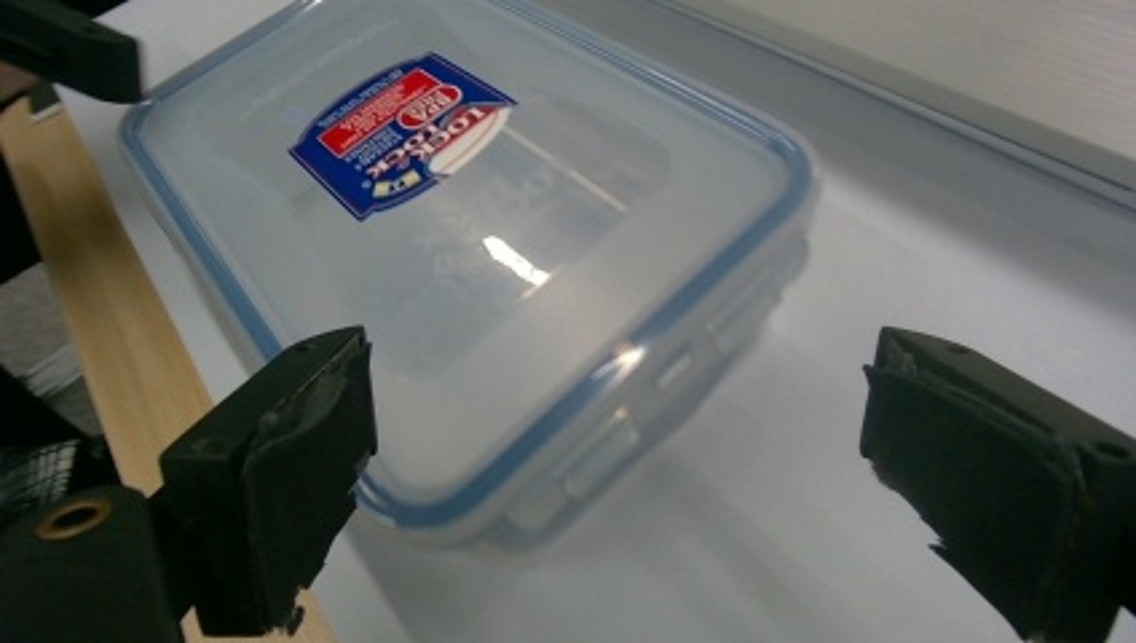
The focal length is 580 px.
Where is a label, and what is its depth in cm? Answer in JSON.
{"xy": [403, 143], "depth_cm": 15.0}
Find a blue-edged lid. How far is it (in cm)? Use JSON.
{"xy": [470, 242], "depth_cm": 13.0}
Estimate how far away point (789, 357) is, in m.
0.17
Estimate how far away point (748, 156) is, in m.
0.13
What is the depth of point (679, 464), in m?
0.17
